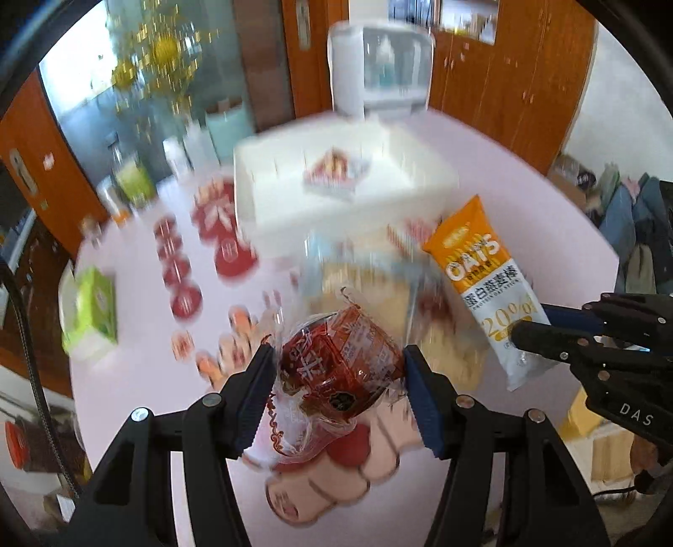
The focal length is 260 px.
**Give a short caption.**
Two grippers holding packaged snacks over a table

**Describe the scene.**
Black gripper jaws hold a red package in clear plastic above a pale pink table with a printed design. A second gripper on the right holds an orange and white oats packet. Behind them are a white bin, bottles, a green box and wooden cabinets.

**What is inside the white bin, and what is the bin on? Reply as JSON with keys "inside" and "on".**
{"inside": "a small packaged item", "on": "a table"}

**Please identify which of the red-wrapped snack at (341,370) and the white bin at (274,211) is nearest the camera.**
the red-wrapped snack

